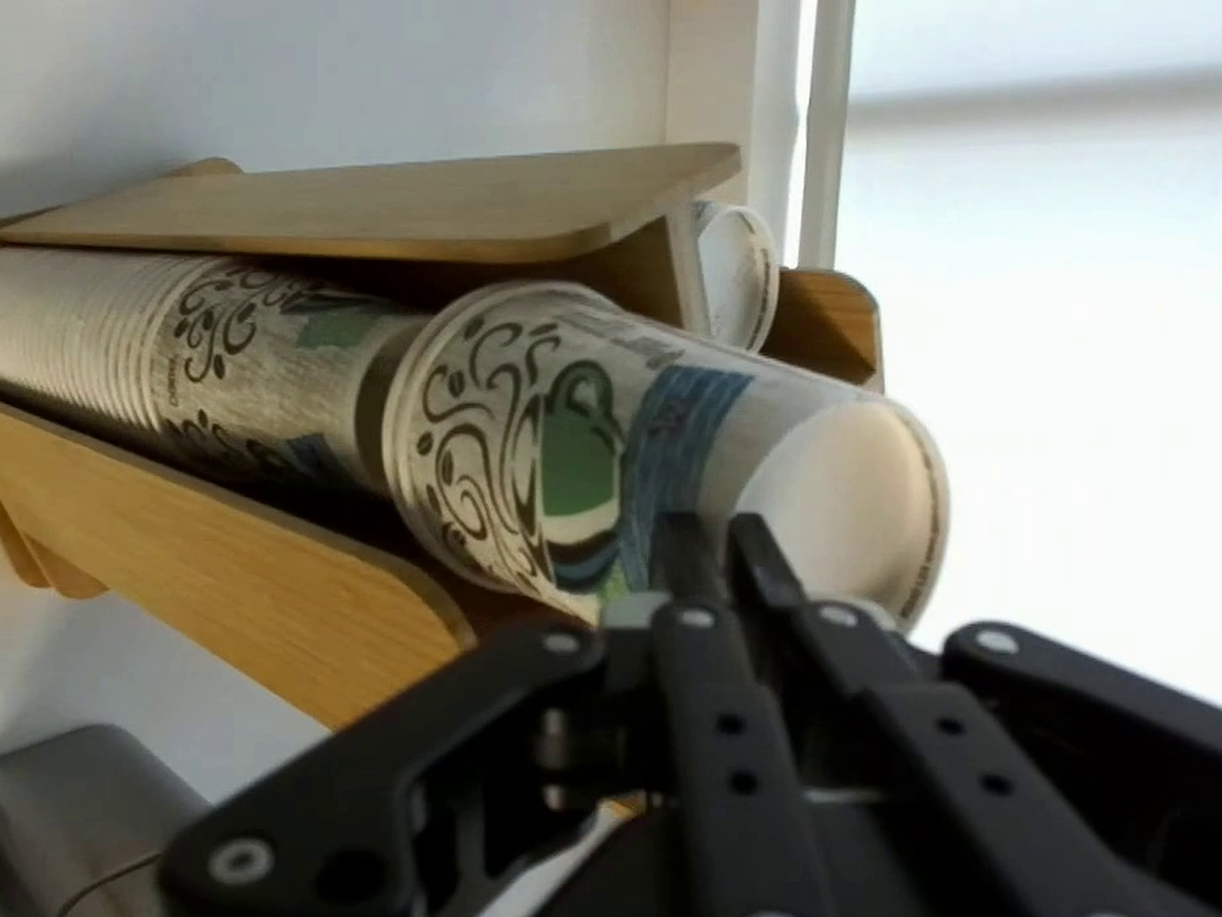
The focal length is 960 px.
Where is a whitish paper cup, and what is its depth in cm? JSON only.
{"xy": [582, 421], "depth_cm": 19.4}
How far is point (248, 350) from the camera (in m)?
0.308
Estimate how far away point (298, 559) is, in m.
0.279
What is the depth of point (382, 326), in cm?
27.8
